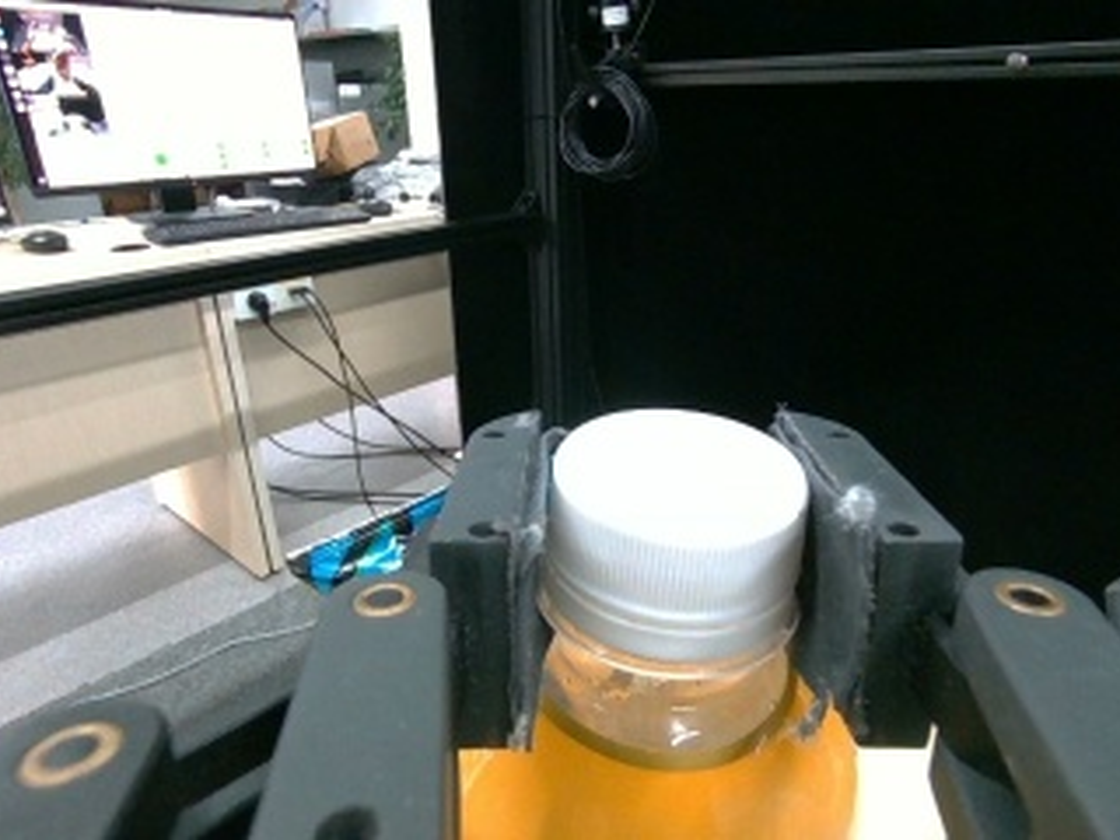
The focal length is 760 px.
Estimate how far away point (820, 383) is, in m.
1.267
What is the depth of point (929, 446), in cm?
118.8
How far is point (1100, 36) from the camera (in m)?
0.914
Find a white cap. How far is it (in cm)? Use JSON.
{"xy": [677, 484], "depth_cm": 7.8}
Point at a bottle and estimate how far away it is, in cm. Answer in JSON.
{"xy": [673, 754], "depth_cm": 7.6}
